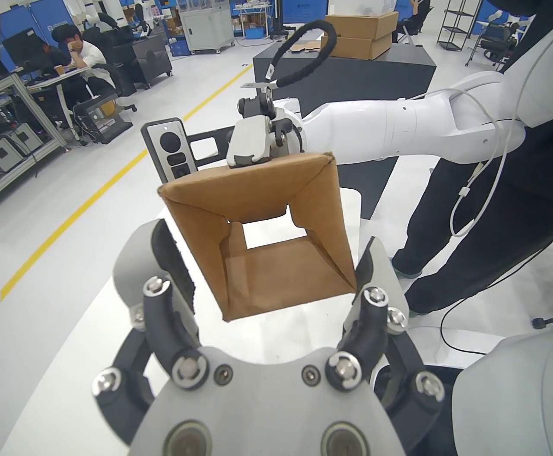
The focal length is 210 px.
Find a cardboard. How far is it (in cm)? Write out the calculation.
Location: (210, 203)
Edges: (190, 251), (342, 216)
Size in pixels = sqrt((342 - 190)^2 + (251 - 216)^2) = 156 px
True size ≈ 7.8 cm
Depth = focal length * true size / size in pixels = 210 * 7.8 / 156 = 10.5 cm
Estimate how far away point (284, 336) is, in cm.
40.6
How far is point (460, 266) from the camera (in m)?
0.645
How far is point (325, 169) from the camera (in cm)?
8.8
